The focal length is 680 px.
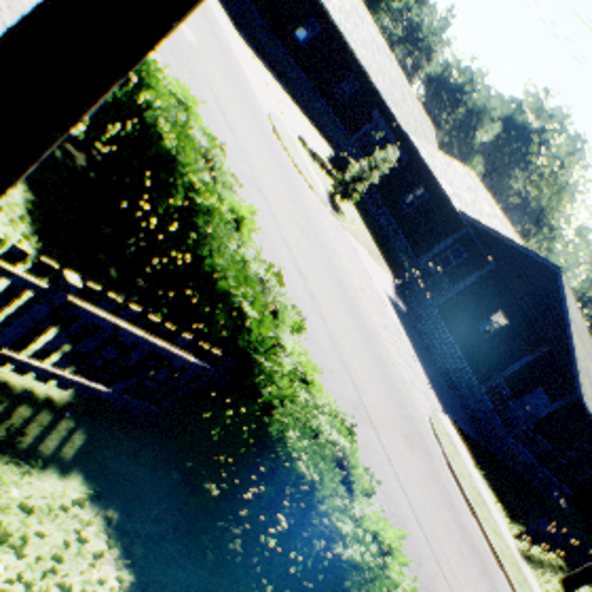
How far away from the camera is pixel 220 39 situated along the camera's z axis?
3175 cm

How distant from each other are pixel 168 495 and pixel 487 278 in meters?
31.7

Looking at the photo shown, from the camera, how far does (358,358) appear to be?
1805cm

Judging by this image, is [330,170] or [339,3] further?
[339,3]

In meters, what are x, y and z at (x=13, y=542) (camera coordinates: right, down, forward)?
(-2.13, 1.91, 5.32)

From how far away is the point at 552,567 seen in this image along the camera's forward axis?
78.0ft

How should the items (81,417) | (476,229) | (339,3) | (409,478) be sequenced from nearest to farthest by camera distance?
1. (81,417)
2. (409,478)
3. (476,229)
4. (339,3)

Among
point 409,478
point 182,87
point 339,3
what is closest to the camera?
point 182,87

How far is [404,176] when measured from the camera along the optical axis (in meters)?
42.5

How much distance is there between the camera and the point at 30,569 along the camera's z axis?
529cm

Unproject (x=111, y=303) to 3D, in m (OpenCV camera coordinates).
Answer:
(-1.58, 0.12, 6.36)

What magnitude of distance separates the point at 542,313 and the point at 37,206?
78.7ft

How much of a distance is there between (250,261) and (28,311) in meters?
3.40

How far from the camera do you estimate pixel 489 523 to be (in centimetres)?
1887

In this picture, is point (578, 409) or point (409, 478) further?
point (578, 409)

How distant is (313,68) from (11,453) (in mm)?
43673

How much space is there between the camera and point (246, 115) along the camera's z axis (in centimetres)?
2587

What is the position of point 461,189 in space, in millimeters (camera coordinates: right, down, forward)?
(10168, -6228, 41368)

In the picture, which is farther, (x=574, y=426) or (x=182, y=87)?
(x=574, y=426)

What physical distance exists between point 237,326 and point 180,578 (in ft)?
9.09

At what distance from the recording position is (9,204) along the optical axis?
28.2 feet

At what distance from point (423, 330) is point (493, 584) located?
58.5 ft

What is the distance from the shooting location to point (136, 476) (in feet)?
23.3
